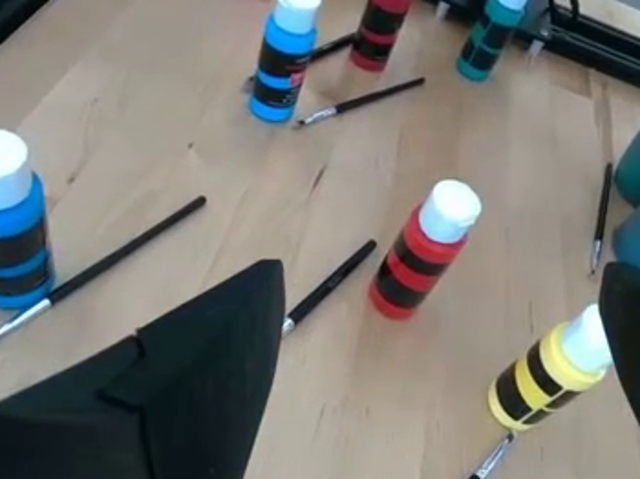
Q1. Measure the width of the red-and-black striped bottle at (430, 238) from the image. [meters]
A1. 0.031 m

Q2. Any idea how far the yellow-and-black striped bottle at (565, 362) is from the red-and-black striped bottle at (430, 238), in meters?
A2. 0.091 m

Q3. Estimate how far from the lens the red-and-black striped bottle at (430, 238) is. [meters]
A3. 0.313 m

